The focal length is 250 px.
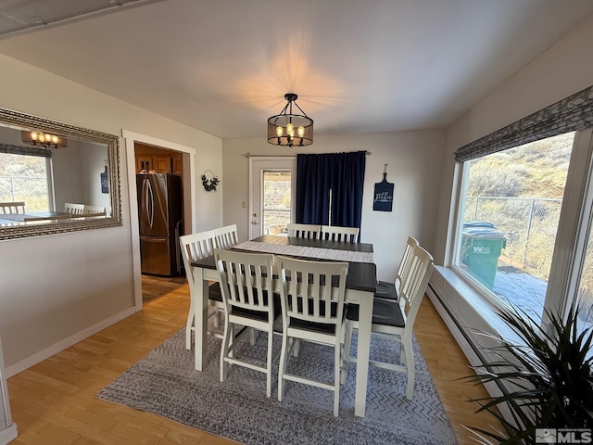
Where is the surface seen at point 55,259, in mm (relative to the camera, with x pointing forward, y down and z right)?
(2088, 309, -2036)

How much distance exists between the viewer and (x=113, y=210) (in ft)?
8.34

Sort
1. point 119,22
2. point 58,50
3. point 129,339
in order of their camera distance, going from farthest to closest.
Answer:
point 129,339
point 58,50
point 119,22

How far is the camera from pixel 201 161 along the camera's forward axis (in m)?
3.89

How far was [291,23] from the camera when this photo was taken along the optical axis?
1.35m

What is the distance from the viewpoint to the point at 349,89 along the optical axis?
2176mm

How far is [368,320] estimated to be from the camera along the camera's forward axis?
5.16 ft

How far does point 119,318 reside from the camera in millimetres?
2674

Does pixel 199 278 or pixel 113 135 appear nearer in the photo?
pixel 199 278

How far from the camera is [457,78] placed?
1958 millimetres

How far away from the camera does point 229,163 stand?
4.36 m

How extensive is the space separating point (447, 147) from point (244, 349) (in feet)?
11.5

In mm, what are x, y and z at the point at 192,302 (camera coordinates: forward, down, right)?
(2121, 687, -893)

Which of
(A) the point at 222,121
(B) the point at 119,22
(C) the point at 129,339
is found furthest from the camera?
(A) the point at 222,121

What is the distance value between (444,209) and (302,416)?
2910mm

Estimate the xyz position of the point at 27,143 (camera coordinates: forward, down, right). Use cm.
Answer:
(193, -62, -209)

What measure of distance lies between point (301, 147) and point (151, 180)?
2.38m

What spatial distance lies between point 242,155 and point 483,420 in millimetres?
4205

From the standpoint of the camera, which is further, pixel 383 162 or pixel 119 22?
pixel 383 162

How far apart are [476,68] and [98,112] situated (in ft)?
10.6

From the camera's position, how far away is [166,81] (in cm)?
206

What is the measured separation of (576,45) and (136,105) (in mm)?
3535

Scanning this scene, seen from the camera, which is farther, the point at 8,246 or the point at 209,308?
the point at 209,308
